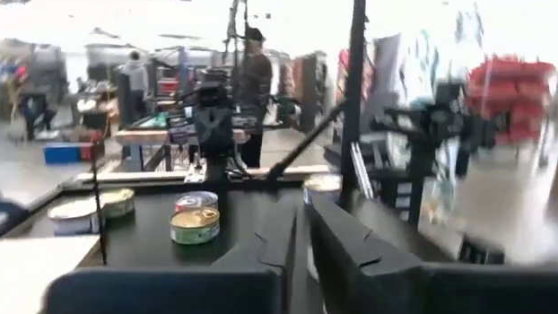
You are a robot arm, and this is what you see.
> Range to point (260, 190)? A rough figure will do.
roughly 0.72 m
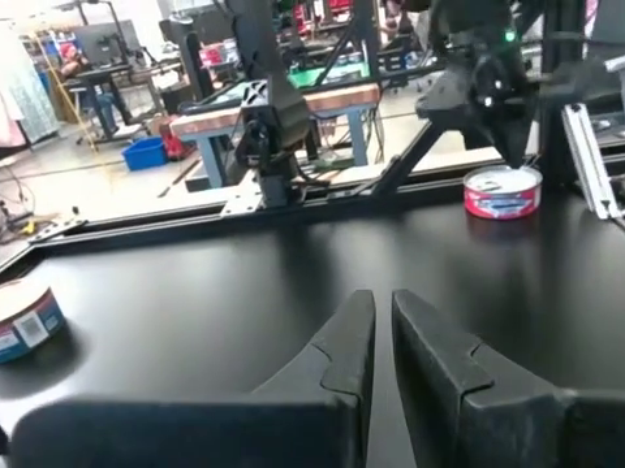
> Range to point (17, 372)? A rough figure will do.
roughly 0.40 m
